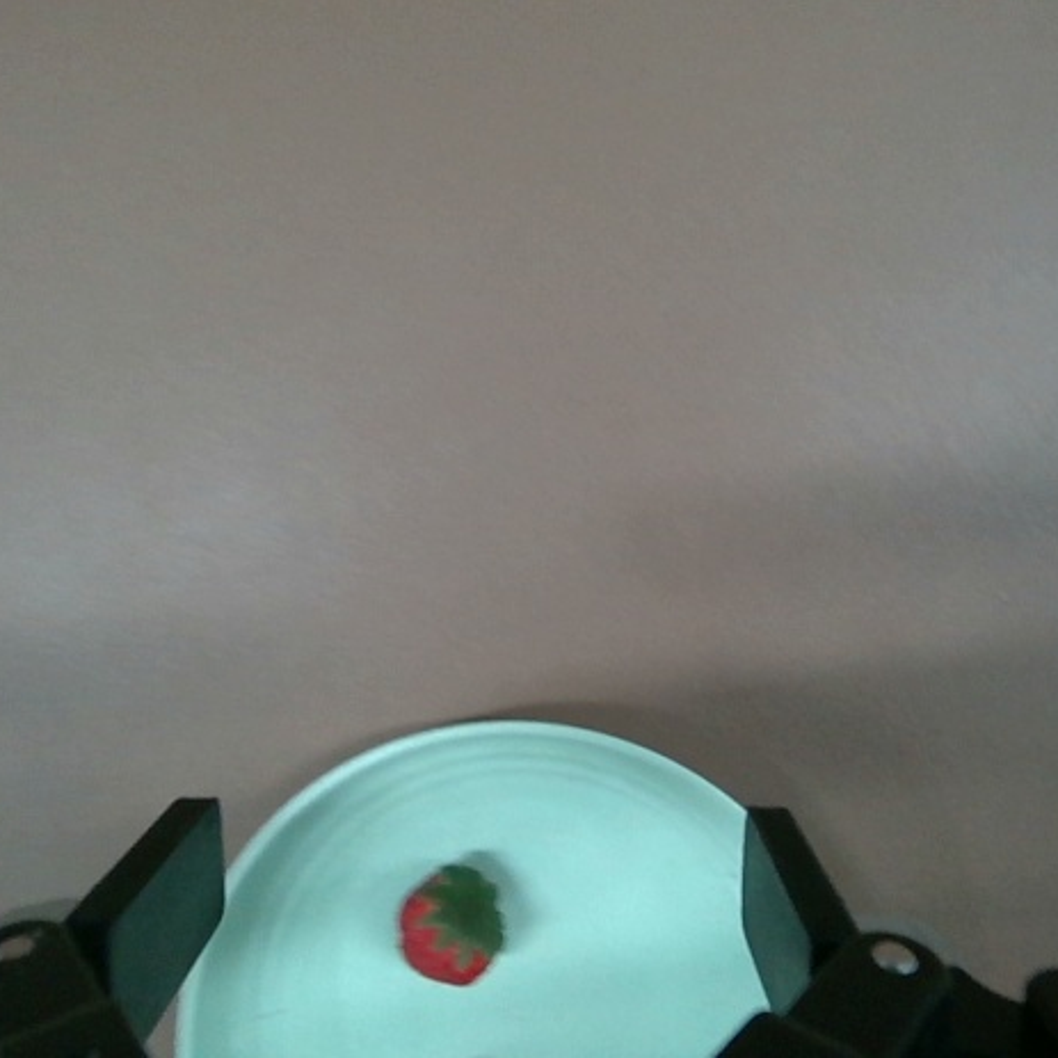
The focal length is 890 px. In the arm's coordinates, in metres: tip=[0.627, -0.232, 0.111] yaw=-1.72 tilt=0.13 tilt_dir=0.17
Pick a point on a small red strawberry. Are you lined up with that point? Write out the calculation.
Small red strawberry: at (449, 915)
Going straight down, the gripper lands at: (519, 744)
Error right in the image ≈ -0.020 m
Error up in the image ≈ -0.047 m
Image right, in the arm's axes = (cos(yaw), sin(yaw)) = (cos(-1.72), sin(-1.72)) = (-0.149, -0.989)
Image up, in the arm's axes = (-sin(yaw), cos(yaw)) = (0.989, -0.149)
Move = error right × image right + error up × image up = -0.020 × (-0.149, -0.989) + (-0.047) × (0.989, -0.149) = (-0.044, 0.027) m
Goal = tip + move = (0.627, -0.232) + (-0.044, 0.027) = (0.583, -0.205) m
Length of the move = √((-0.044)² + 0.027²) = 0.052 m
Lined up (within 0.02 m)? 0.052 ≥ 0.02, so no
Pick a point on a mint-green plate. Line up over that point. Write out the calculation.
Mint-green plate: at (611, 851)
Going straight down, the gripper lands at: (519, 744)
Error right in the image ≈ 0.027 m
Error up in the image ≈ -0.036 m
Image right, in the arm's axes = (cos(yaw), sin(yaw)) = (cos(-1.72), sin(-1.72)) = (-0.149, -0.989)
Image up, in the arm's axes = (-sin(yaw), cos(yaw)) = (0.989, -0.149)
Move = error right × image right + error up × image up = 0.027 × (-0.149, -0.989) + (-0.036) × (0.989, -0.149) = (-0.040, -0.021) m
Goal = tip + move = (0.627, -0.232) + (-0.040, -0.021) = (0.587, -0.253) m
Length of the move = √((-0.040)² + (-0.021)²) = 0.045 m
Lined up already (within 0.02 m)? 0.045 ≥ 0.02, so no
